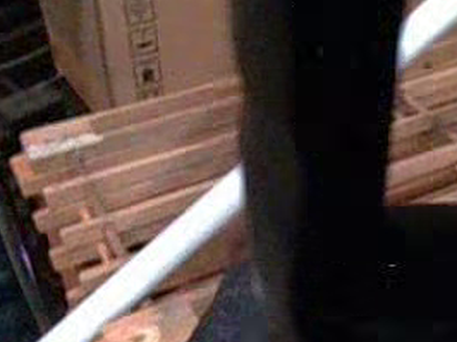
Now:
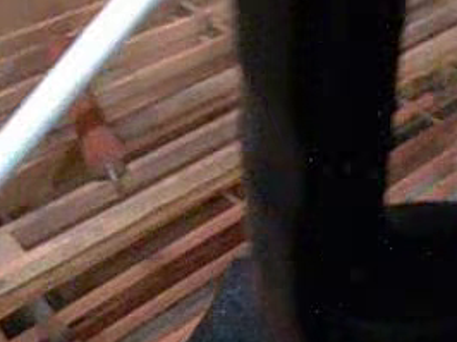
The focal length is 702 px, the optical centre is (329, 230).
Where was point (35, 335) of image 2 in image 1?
out of view
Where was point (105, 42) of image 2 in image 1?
hidden
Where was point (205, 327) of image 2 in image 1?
on the gripper
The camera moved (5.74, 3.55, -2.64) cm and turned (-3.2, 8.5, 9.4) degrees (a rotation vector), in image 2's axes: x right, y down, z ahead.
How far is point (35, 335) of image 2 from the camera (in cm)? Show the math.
In image 1: out of view, so can't triangulate
Estimated depth ≈ 48.5 cm
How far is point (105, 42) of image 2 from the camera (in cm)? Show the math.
In image 1: hidden, so can't triangulate
Estimated depth ≈ 40.6 cm
